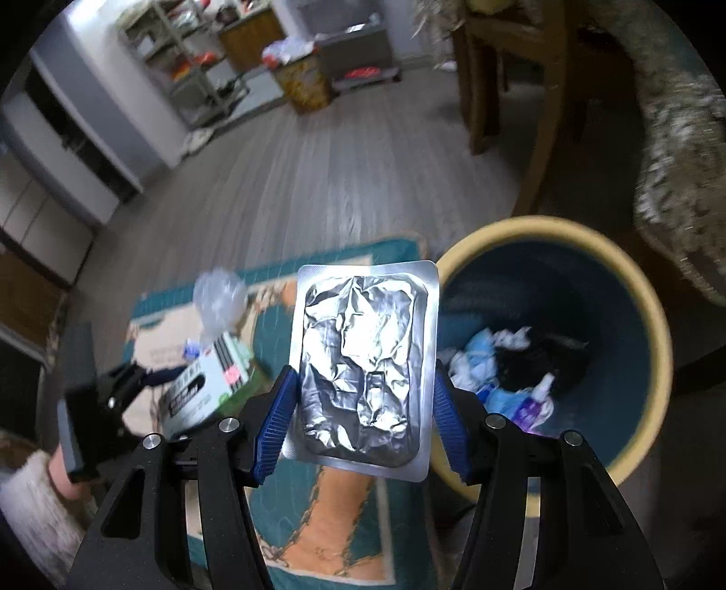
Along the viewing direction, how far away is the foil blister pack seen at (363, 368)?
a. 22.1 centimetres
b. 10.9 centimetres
b
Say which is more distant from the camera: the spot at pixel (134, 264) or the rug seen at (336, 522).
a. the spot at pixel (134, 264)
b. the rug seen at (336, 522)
a
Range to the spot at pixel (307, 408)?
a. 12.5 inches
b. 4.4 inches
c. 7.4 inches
b
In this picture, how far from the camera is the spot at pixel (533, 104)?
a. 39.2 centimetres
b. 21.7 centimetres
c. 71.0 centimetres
c
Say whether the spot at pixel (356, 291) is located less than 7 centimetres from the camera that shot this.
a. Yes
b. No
b
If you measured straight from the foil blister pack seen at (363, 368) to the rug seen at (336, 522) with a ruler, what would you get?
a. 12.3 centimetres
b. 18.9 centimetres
b
